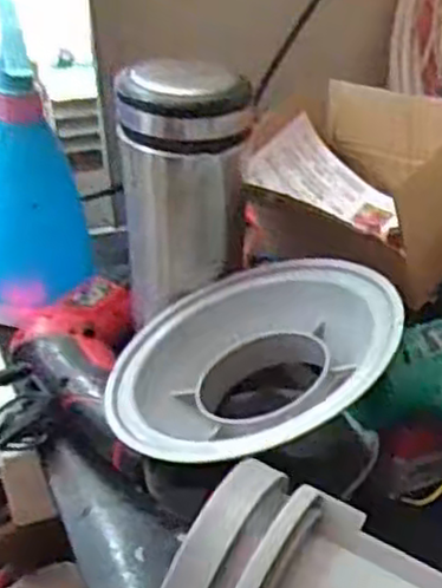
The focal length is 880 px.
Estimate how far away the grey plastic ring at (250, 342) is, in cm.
46.4
